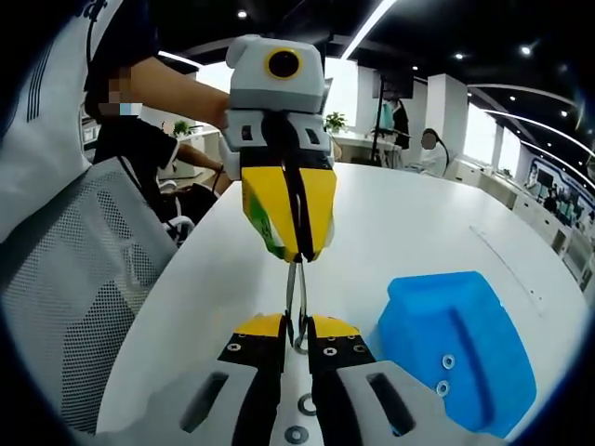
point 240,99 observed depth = 0.13 m
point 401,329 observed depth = 0.11 m
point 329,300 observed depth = 0.19 m
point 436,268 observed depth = 0.23 m
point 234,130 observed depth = 0.12 m
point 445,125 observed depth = 2.63 m
